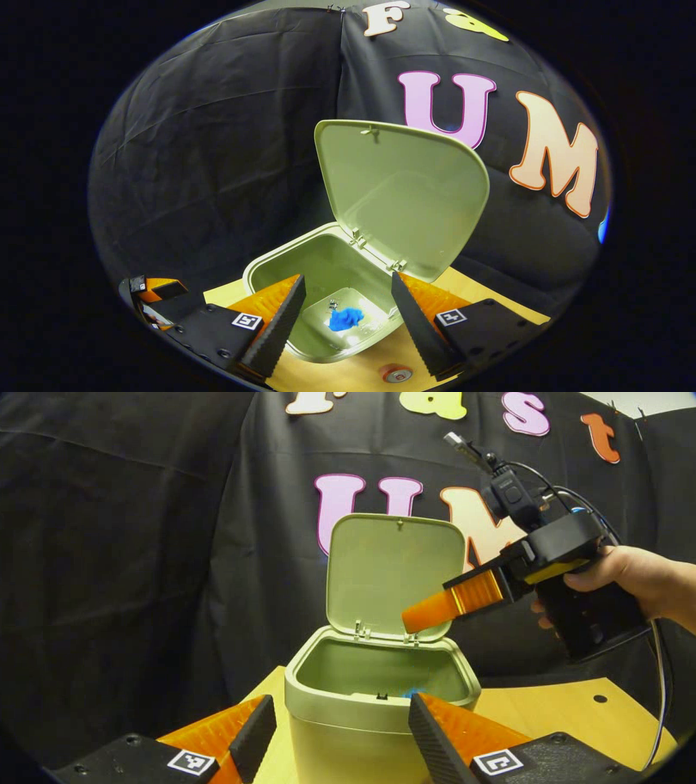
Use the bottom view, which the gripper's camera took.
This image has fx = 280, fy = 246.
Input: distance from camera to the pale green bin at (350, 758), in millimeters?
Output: 248 millimeters.
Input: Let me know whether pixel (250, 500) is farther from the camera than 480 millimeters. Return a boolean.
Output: True
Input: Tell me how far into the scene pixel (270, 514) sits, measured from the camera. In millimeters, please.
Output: 779 millimeters.
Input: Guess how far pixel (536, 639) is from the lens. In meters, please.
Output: 0.72 meters.
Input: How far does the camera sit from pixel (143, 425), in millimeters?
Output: 364 millimeters.
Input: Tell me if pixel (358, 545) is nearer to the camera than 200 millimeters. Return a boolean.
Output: False
